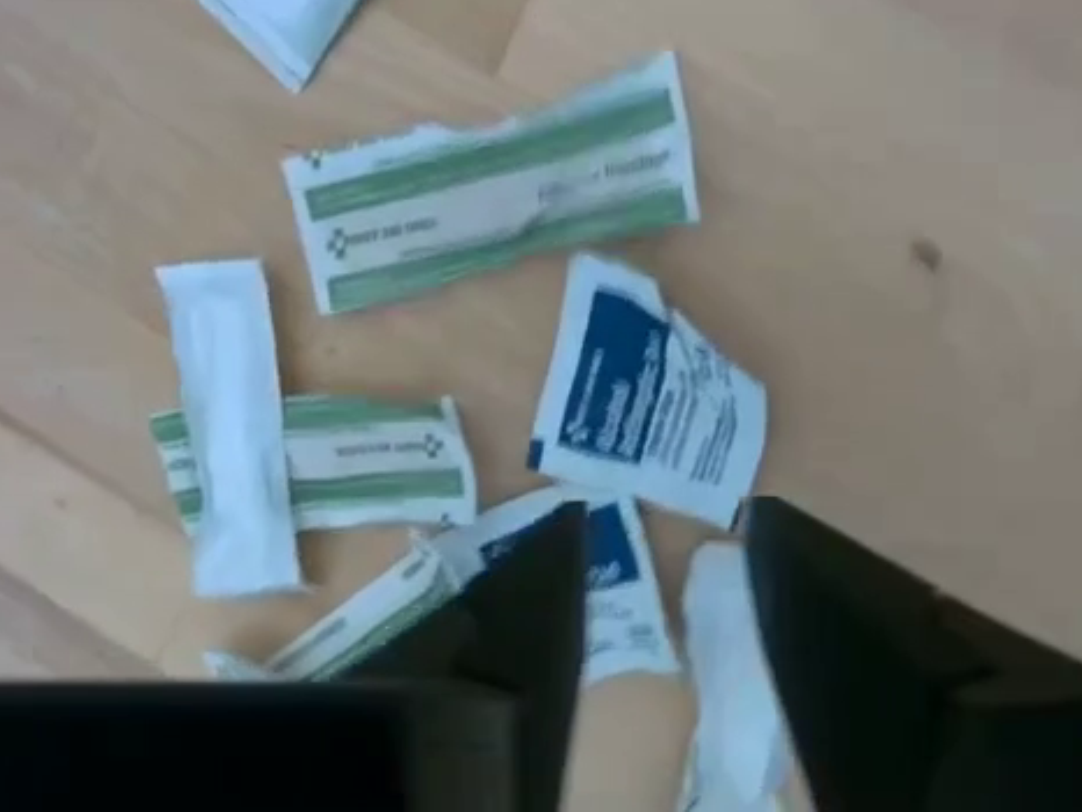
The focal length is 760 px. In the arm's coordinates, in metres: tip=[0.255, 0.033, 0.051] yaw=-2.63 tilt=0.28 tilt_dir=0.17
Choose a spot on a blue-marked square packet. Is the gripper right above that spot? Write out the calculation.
Blue-marked square packet: at (648, 418)
Going straight down, the gripper lands at: (715, 429)
Gap right in the image ≈ -0.014 m
Gap up in the image ≈ 0.001 m
Image right, in the arm's axes = (cos(yaw), sin(yaw)) = (cos(-2.63), sin(-2.63)) = (-0.872, -0.490)
Image up, in the arm's axes = (-sin(yaw), cos(yaw)) = (0.490, -0.872)
Move = gap right × image right + gap up × image up = -0.014 × (-0.872, -0.490) + 0.001 × (0.490, -0.872) = (0.013, 0.006) m
Target = tip + move = (0.255, 0.033) + (0.013, 0.006) = (0.268, 0.039) m
Distance to move = √(0.013² + 0.006²) = 0.014 m
Lined up (within 0.02 m)? 0.014 < 0.02, so yes
